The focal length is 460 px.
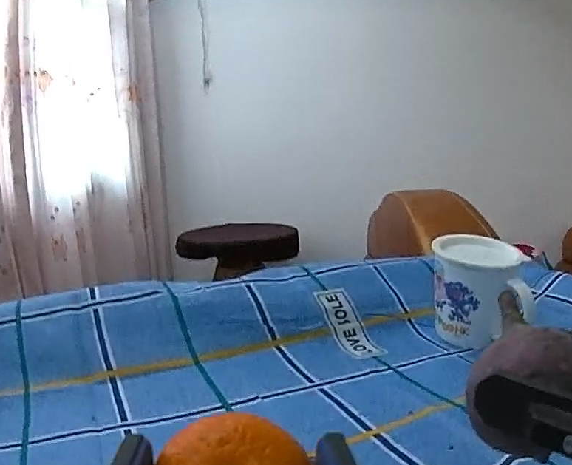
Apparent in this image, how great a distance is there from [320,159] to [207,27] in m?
1.037

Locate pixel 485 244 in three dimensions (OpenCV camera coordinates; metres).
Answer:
(0.216, 0.004, 0.458)

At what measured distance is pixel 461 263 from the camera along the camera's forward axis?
403mm

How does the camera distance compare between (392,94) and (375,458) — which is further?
(392,94)

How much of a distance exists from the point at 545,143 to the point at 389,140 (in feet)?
3.331

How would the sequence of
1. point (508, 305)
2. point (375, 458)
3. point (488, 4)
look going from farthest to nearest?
point (488, 4) > point (375, 458) > point (508, 305)

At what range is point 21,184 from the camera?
1.370 meters

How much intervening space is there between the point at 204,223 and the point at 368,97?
1.205m

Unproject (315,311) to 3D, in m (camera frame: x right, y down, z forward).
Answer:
(0.030, 0.078, 0.442)

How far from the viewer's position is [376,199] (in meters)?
2.552

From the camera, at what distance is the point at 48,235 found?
1.528m

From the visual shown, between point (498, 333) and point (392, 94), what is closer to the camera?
point (498, 333)

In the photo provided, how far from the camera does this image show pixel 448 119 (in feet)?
8.067

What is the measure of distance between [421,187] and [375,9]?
1074mm

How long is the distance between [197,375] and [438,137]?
7.946 ft

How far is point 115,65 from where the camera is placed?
205.4 centimetres

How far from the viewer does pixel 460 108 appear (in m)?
2.446

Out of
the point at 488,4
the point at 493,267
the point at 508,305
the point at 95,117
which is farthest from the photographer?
the point at 488,4

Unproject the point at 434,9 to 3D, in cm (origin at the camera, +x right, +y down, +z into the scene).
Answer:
(89.3, -136.2, 236.5)

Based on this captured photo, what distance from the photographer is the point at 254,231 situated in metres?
2.286

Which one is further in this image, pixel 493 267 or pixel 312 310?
pixel 312 310

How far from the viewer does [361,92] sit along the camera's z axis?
2.479 meters

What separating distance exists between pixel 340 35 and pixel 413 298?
2302mm
